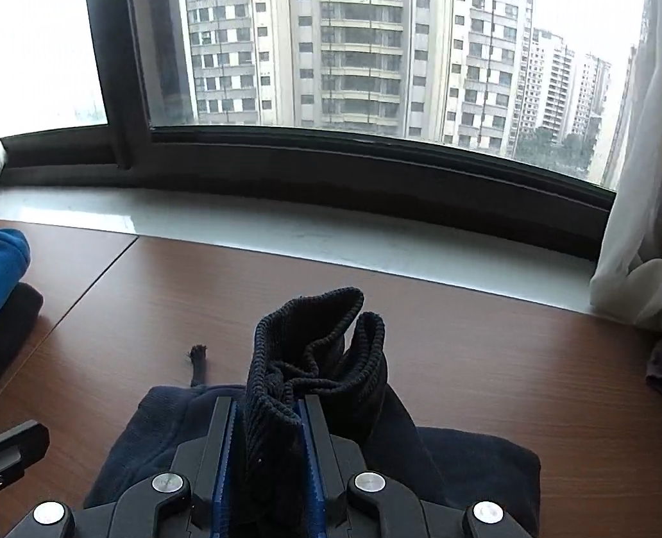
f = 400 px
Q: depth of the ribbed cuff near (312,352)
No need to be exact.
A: 0.14 m
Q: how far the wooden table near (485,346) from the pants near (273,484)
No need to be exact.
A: 0.30 m
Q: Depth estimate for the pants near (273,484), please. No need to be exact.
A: 0.11 m
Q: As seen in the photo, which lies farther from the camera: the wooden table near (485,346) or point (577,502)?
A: the wooden table near (485,346)
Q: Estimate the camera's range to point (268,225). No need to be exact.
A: 0.49 m
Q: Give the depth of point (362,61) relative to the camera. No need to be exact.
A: 0.47 m
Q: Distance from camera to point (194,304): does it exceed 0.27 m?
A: yes
